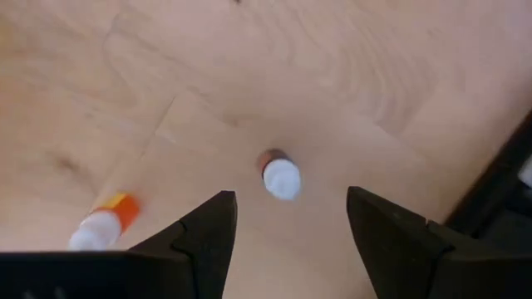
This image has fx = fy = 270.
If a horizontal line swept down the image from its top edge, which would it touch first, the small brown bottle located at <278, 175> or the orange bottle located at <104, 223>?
the small brown bottle
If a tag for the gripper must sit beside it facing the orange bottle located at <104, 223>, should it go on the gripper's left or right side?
left
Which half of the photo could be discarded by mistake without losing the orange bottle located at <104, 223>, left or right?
right
